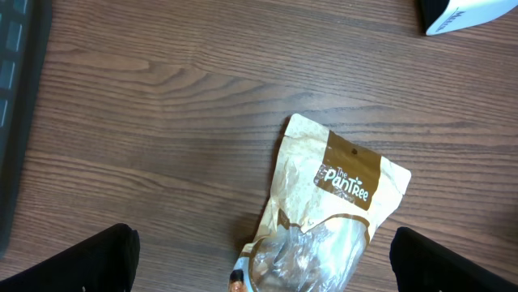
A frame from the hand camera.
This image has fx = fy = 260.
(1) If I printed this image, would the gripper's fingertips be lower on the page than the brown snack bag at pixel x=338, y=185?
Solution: yes
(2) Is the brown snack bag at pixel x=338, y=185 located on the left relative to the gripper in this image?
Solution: no
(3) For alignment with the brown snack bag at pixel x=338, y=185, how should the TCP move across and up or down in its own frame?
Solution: 8 centimeters right and 8 centimeters down
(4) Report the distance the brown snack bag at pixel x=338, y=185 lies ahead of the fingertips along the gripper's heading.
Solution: 15 centimeters
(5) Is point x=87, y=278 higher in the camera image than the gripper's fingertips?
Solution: no
